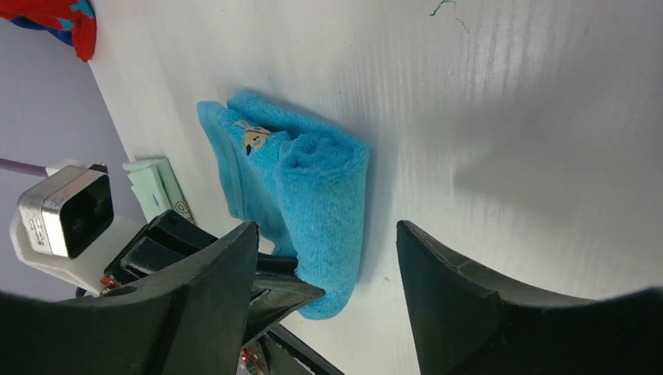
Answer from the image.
Of the roll at [324, 234] and the spot at pixel [266, 214], the shallower in depth is the roll at [324, 234].
In camera coordinates, the spot at pixel [497, 40] has a depth of one hundred twenty-two millimetres.
As for the spot at pixel [326, 326] and the spot at pixel [199, 240], the farther away is the spot at pixel [326, 326].
Seen from the camera, the spot at pixel [138, 137] lies at a depth of four hundred ninety-seven millimetres.
In the comparison between the spot at pixel [119, 298] and the spot at pixel [296, 237], the closer to the camera is the spot at pixel [119, 298].
Straight-line distance, the spot at pixel [296, 237] to the spot at pixel [497, 40]: one hundred thirty-six millimetres.
